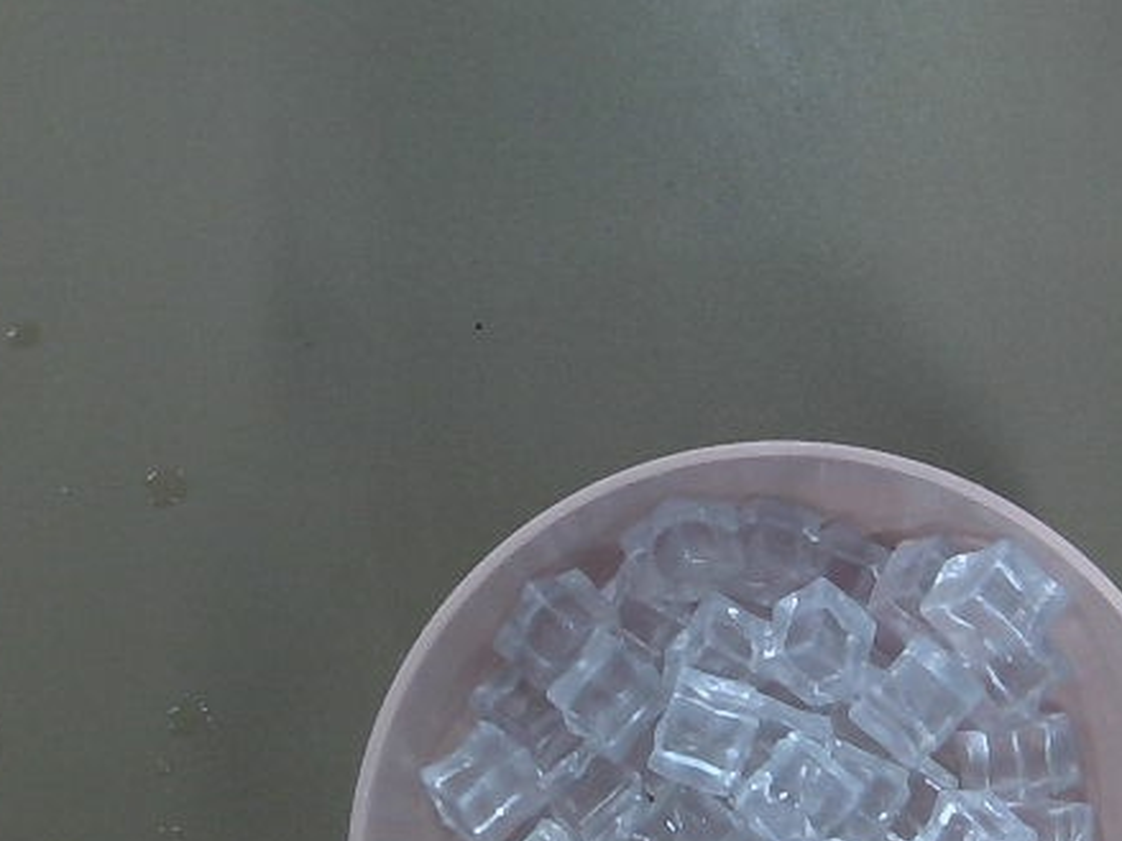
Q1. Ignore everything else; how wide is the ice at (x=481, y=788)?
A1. It measures about 1.1 inches.

